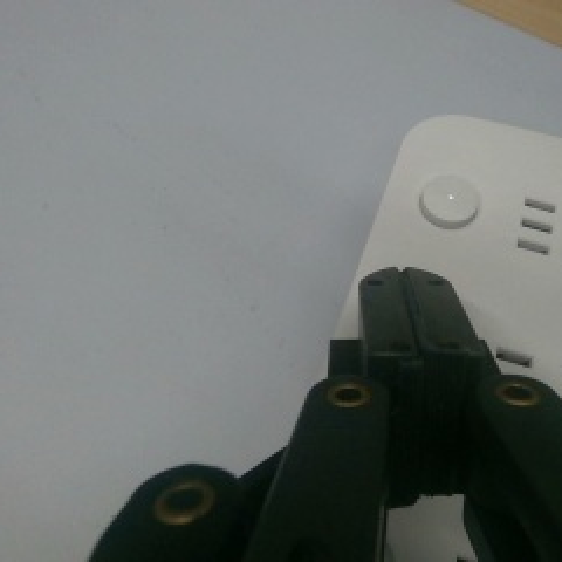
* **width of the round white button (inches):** 0.6
